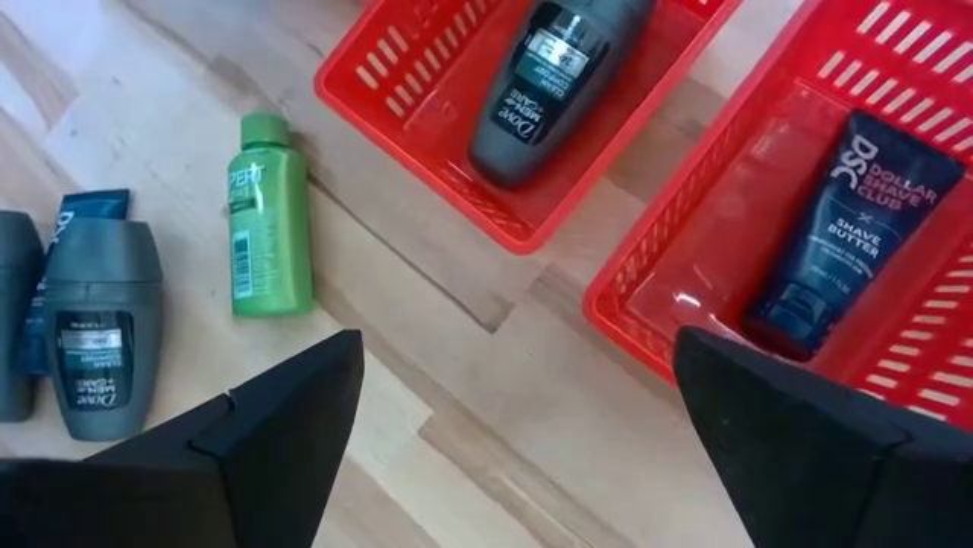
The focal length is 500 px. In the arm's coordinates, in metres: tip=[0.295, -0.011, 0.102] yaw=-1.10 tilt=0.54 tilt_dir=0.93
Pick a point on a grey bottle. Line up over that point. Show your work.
Grey bottle: at (546, 76)
Going straight down, the gripper lands at: (576, 348)
Offset right in the picture ≈ -0.007 m
Offset up in the picture ≈ 0.108 m
Picture right, in the arm's axes = (cos(yaw), sin(yaw)) = (cos(-1.10), sin(-1.10)) = (0.454, -0.891)
Picture up, in the arm's axes = (-sin(yaw), cos(yaw)) = (0.891, 0.454)
Move = offset right × picture right + offset up × picture up = -0.007 × (0.454, -0.891) + 0.108 × (0.891, 0.454) = (0.093, 0.055) m
New position = tip + move = (0.295, -0.011) + (0.093, 0.055) = (0.388, 0.044) m
Length of the move = √(0.093² + 0.055²) = 0.108 m
Lined up to begin with (within 0.02 m)? 0.108 ≥ 0.02, so no
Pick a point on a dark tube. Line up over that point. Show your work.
Dark tube: at (839, 215)
Going straight down, the gripper lands at: (576, 348)
Offset right in the picture ≈ 0.100 m
Offset up in the picture ≈ 0.051 m
Picture right, in the arm's axes = (cos(yaw), sin(yaw)) = (cos(-1.10), sin(-1.10)) = (0.454, -0.891)
Picture up, in the arm's axes = (-sin(yaw), cos(yaw)) = (0.891, 0.454)
Move = offset right × picture right + offset up × picture up = 0.100 × (0.454, -0.891) + 0.051 × (0.891, 0.454) = (0.091, -0.066) m
New position = tip + move = (0.295, -0.011) + (0.091, -0.066) = (0.386, -0.077) m
Length of the move = √(0.091² + (-0.066)²) = 0.112 m
Lined up to begin with (within 0.02 m)? 0.112 ≥ 0.02, so no
